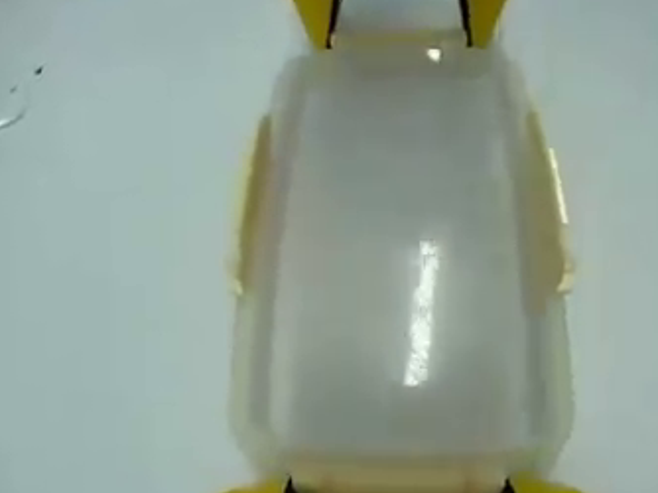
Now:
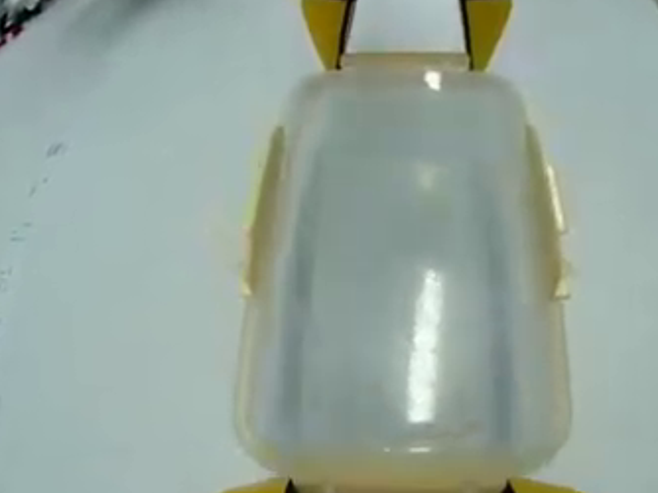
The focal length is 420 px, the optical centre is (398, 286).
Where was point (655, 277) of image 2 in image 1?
out of view
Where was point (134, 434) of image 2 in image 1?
[177, 31]
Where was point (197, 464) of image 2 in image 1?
[228, 28]
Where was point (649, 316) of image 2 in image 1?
out of view
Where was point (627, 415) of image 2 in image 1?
[585, 10]
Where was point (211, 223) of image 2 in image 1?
out of view
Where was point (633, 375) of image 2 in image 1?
out of view
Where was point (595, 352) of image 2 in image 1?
out of view
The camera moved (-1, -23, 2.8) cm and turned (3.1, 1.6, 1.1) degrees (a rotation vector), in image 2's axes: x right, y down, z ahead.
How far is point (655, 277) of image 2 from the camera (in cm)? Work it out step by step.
Same point in image 1: out of view, so can't triangulate
Estimated depth ≈ 21.5 cm
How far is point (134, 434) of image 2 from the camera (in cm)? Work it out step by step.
Same point in image 1: (177, 31)
Lens distortion: too large to triangulate
Estimated depth ≈ 18.3 cm
